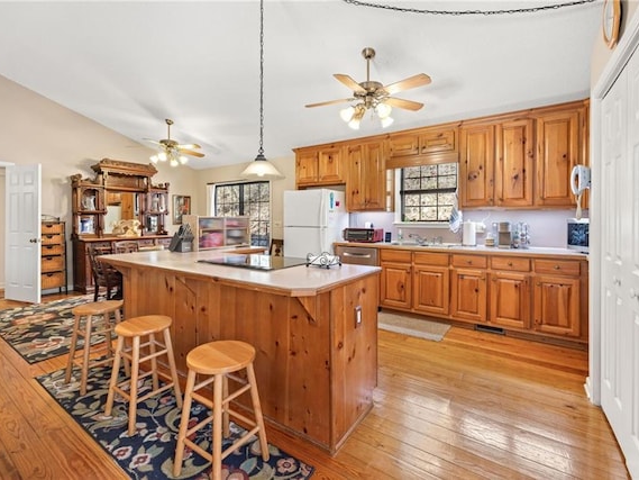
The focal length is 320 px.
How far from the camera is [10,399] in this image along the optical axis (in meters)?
2.11

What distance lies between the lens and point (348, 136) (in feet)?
15.4

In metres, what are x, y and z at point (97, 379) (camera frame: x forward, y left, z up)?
(2.41, 1.73, -1.08)

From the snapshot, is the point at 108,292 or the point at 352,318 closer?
the point at 352,318

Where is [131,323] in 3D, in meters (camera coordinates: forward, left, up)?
(2.00, 1.20, -0.53)

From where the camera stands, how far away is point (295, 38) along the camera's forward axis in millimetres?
3011

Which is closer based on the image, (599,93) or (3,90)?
(599,93)

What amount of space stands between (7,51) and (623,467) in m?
7.19

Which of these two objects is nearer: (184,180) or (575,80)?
(575,80)

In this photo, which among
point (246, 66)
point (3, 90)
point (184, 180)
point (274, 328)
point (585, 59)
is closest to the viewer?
point (274, 328)

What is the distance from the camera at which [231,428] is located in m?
1.87

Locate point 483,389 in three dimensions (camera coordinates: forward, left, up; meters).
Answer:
(2.35, -1.20, -1.09)

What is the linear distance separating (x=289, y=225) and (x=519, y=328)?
3162 mm

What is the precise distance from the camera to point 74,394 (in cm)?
219

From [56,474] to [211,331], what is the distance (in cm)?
99

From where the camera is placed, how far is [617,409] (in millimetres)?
1805

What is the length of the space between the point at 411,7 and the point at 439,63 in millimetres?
733

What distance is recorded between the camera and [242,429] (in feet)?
6.12

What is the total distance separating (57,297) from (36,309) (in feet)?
2.61

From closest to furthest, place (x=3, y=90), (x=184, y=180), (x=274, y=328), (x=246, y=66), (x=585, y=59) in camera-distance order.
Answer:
1. (x=274, y=328)
2. (x=585, y=59)
3. (x=246, y=66)
4. (x=3, y=90)
5. (x=184, y=180)

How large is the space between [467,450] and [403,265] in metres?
2.41

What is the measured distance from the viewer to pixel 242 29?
10.1ft

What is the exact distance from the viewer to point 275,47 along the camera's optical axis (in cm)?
319
